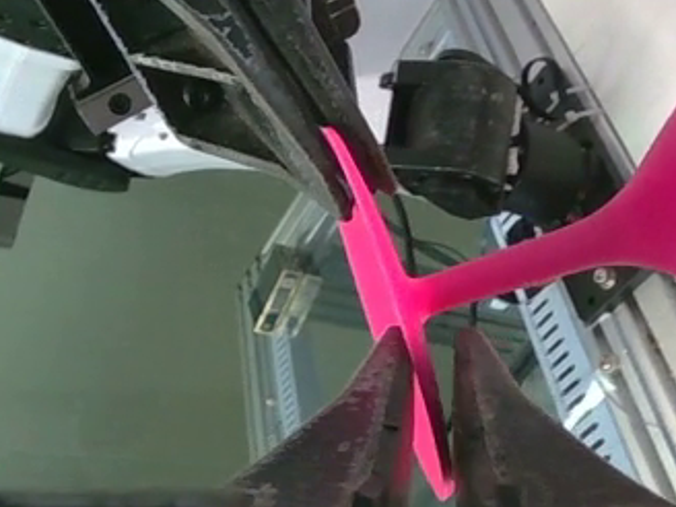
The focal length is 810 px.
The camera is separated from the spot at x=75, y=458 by 1.773 m.
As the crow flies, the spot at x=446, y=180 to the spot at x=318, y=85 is 0.305 m.
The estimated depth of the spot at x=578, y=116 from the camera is 0.536 m.
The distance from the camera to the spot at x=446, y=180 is 0.455 m.
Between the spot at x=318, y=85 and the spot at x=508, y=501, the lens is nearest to the spot at x=508, y=501.
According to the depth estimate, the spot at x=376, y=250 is 0.151 m from the camera.
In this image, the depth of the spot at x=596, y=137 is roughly 0.523 m.
